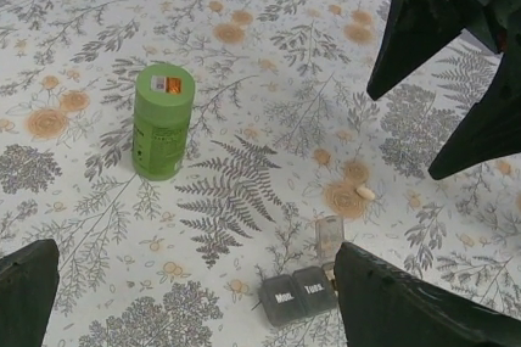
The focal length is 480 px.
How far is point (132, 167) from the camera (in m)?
0.470
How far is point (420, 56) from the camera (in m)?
0.347
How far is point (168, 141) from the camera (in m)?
0.417
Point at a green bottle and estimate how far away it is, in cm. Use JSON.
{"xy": [163, 84], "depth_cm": 39.0}
